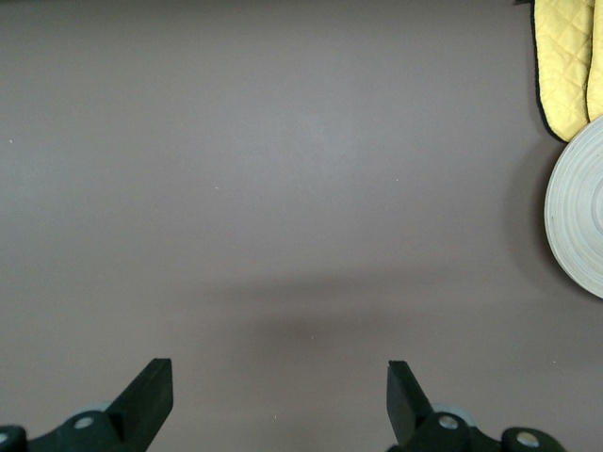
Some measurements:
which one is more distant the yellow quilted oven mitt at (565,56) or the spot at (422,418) the yellow quilted oven mitt at (565,56)
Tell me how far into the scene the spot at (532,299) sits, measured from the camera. 568 millimetres
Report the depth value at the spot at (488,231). 561 millimetres
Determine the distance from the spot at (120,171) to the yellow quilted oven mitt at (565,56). 685 millimetres
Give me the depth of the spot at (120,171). 571 millimetres
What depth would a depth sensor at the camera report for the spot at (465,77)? 542 millimetres
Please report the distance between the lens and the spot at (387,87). 547 millimetres
